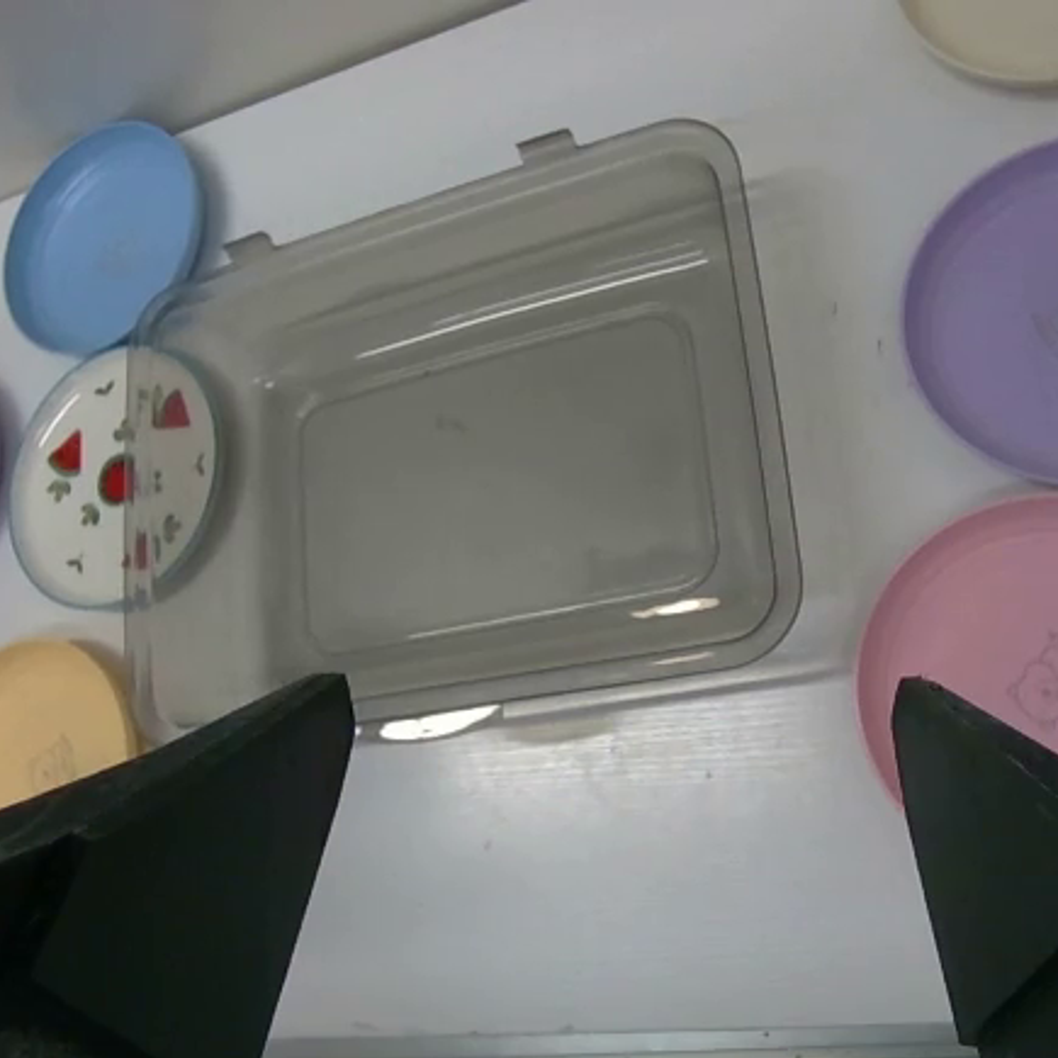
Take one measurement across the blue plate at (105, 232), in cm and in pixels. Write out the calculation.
True size ≈ 19.5 cm
Edge pixels: (16, 321), (183, 154)
Apparent size = √((183 - 16)² + (321 - 154)²) = 236 px
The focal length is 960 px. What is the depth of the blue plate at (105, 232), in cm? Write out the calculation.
Depth = focal length · true size / apparent size = 960 · 19.5 / 236 = 79.3 cm
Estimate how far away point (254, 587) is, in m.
0.672
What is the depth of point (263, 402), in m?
0.699
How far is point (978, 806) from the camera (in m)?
0.111
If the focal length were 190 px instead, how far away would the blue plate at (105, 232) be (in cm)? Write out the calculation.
Depth = focal length · true size / apparent size = 190 · 19.5 / 236 = 15.7 cm
